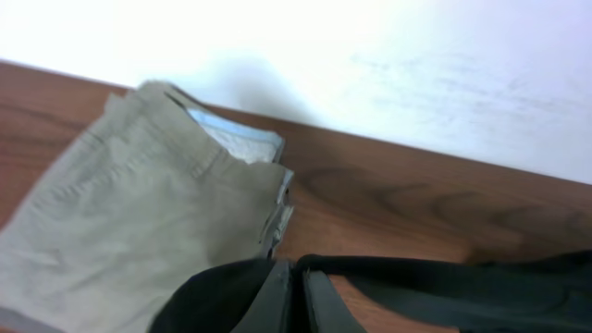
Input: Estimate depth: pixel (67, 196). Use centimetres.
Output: It's roughly 31.6 centimetres from the lens.
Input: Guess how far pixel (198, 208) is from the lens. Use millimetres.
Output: It's 339 millimetres away.
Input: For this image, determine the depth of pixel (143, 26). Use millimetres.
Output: 369 millimetres from the camera.
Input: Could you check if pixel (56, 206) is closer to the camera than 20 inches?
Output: yes
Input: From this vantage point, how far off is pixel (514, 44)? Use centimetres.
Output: Approximately 33.2 centimetres.
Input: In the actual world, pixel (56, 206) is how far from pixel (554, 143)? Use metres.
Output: I get 0.668 metres.
